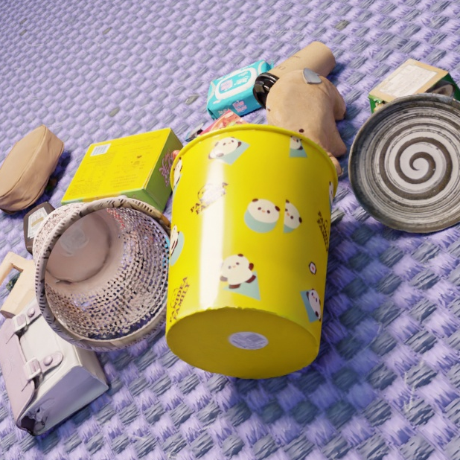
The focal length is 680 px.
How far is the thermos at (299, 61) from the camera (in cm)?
117.7
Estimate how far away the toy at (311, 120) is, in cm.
104.4
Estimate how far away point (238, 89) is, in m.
1.247
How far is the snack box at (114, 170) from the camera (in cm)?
128.7
